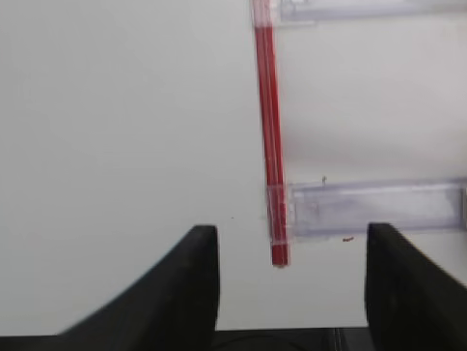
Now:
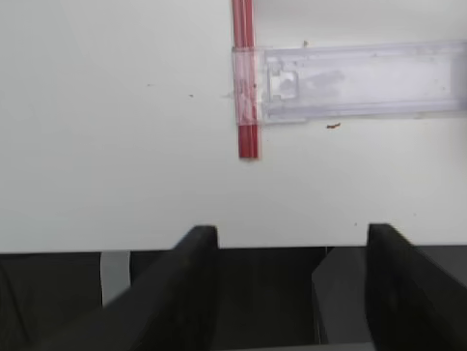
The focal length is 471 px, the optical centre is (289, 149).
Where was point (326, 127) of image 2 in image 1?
[342, 240]
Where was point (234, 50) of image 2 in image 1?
[267, 186]
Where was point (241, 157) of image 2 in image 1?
[274, 263]
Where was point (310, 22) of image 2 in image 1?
[328, 162]
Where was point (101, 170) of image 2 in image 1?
hidden
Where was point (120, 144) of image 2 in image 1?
hidden
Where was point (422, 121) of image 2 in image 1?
[420, 237]
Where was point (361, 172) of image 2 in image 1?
hidden
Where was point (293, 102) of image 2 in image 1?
[315, 223]
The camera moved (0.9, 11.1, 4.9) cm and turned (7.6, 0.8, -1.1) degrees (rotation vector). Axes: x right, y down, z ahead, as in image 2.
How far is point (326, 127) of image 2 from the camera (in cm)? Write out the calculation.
Match in image 1: (342, 240)
Lens distortion: small
Corrected for the turn = (342, 240) rotated by (-7.6, -0.8, 1.1) degrees = (335, 308)
Parallax in y = 308 − 127 = 181 px
Pixels from centre = 308 − 149 = 159 px
Depth = (focal length × move down − pixels from centre × move ahead) / parallax = (471 × 11.1 − 159 × 4.9) / 181 = (5228.1 − 779.1) / 181 = 4449 / 181 = 24.6 cm
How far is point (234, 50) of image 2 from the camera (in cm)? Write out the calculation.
Match in image 1: (267, 186)
Lens distortion: small
Corrected for the turn = (267, 186) rotated by (-7.6, -0.8, 1.1) degrees = (259, 249)
Parallax in y = 249 − 50 = 199 px
Pixels from centre = 249 − 149 = 100 px
Depth = (focal length × move down − pixels from centre × move ahead) / parallax = (471 × 11.1 − 100 × 4.9) / 199 = (5228.1 − 490) / 199 = 4738.1 / 199 = 23.8 cm
